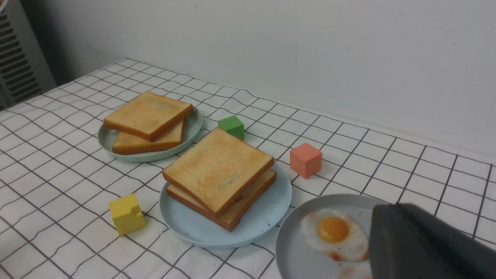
Question: Which way should I push the yellow cube at 128,218 to get it farther from the pink cube at 305,155: right or left, from the camera's view?
Answer: left

Question: Suppose the pink cube at 305,155 stays put and the yellow cube at 128,218 gets nudged toward it. Seen from the camera, does the yellow cube at 128,218 slide left or right?
Answer: right

